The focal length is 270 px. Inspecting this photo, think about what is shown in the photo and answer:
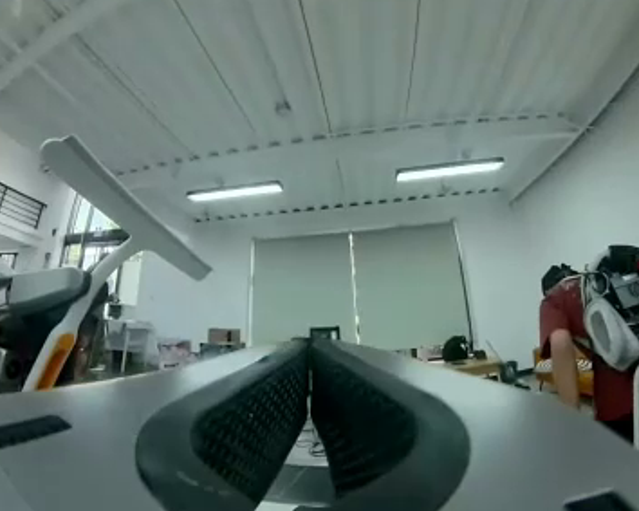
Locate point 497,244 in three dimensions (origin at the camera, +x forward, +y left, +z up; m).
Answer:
(3.940, -2.824, 0.089)

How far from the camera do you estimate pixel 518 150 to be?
2.780 meters

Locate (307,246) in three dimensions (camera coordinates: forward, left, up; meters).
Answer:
(4.698, 0.201, 0.151)

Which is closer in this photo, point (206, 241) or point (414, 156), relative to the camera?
point (414, 156)

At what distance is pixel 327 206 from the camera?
4436 mm

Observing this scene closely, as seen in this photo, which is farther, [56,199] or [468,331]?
[56,199]

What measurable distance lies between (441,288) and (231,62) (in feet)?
13.489

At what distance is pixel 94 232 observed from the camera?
228.55 inches

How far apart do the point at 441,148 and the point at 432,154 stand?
144mm

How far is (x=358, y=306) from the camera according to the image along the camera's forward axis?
435.3cm

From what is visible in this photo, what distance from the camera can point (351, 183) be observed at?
3598mm

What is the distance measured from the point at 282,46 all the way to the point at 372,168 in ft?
6.527

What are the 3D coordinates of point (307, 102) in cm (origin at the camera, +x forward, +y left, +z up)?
(204.9, 9.4, 128.6)

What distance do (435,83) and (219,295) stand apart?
176.65 inches

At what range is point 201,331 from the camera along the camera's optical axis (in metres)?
4.630

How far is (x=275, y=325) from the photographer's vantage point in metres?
4.535

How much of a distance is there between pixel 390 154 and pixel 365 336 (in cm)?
276.7

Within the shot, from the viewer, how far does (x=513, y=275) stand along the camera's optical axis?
379.6 centimetres

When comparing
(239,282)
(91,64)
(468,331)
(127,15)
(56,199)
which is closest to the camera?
(127,15)

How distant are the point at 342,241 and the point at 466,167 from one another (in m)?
2.490

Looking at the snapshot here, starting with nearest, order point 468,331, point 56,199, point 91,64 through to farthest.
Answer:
point 91,64
point 468,331
point 56,199

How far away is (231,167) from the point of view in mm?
3014

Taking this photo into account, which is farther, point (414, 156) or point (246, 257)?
point (246, 257)
